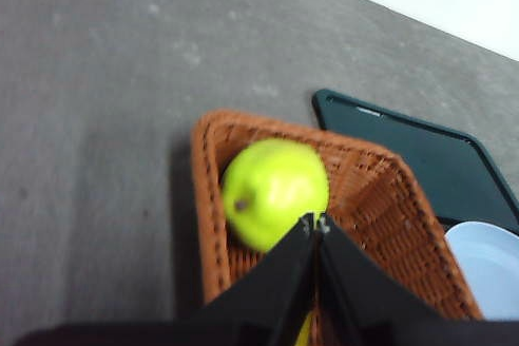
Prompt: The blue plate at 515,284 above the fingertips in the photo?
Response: No.

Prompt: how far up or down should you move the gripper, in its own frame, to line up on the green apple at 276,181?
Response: In the end effector's frame, the vertical correction needed to align with the green apple at 276,181 is 2.4 inches down.

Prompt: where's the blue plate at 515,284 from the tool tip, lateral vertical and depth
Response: Roughly 7.8 inches to the right, 9.4 inches down and 11.1 inches forward.

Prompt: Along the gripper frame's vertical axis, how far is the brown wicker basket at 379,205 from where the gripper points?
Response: For the arm to point straight at the brown wicker basket at 379,205, its up/down shift in the gripper's frame is 5.1 inches down.

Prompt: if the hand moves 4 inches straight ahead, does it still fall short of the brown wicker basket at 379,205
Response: yes

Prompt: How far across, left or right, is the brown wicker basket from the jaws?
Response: 2.1 inches to the right or so.

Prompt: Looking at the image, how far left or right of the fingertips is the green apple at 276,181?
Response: 0.9 inches to the left.

